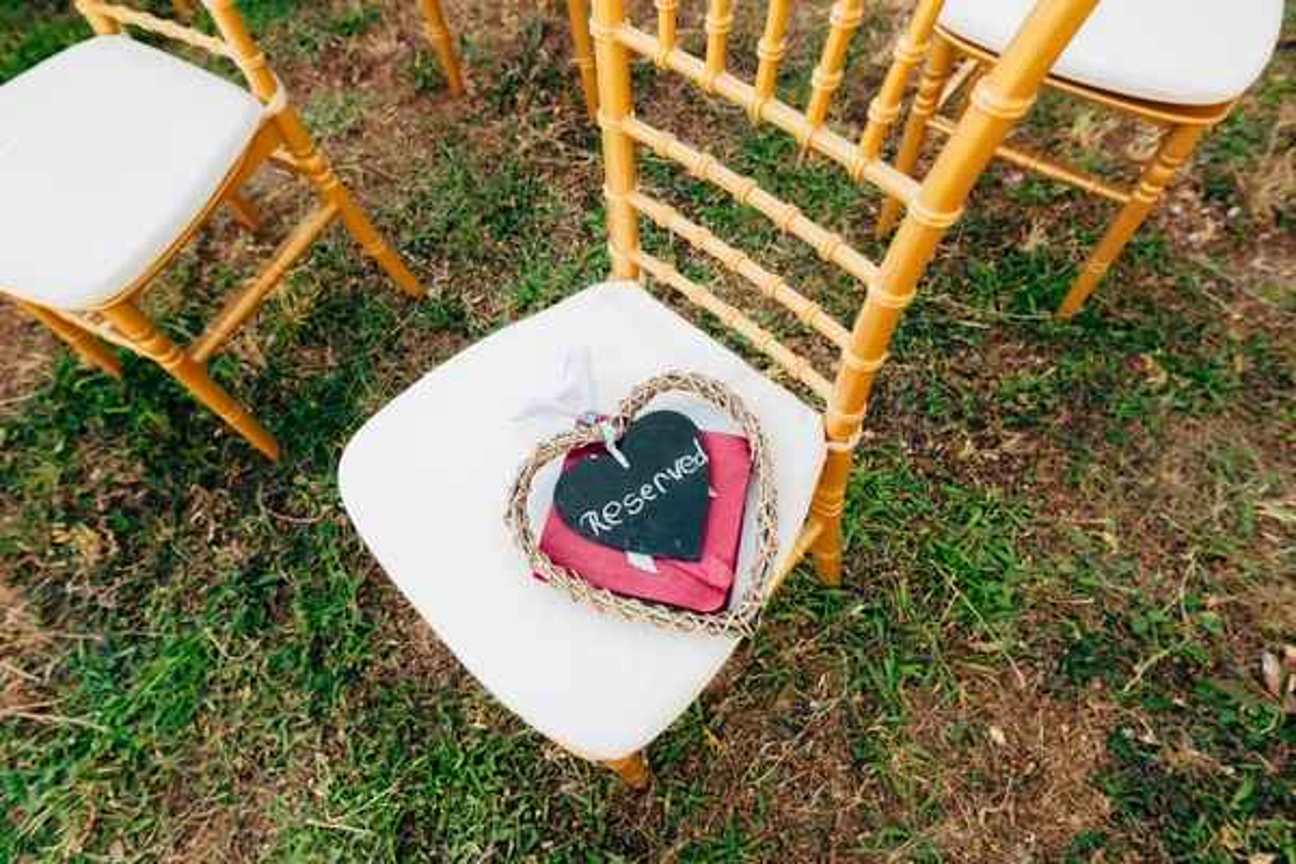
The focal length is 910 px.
the red folded cloth_width: 15.4 cm
the white ribbon bow near [575, 400] ↔ the wicker heart frame near [629, 603] distance: 19.1 cm
range to the white seat cushion near [478, 560]: 77.3 cm
width of the wicker heart frame near [629, 603] in scene: 21.6 cm
the white seat cushion near [478, 560] width estimate: 39.2 cm
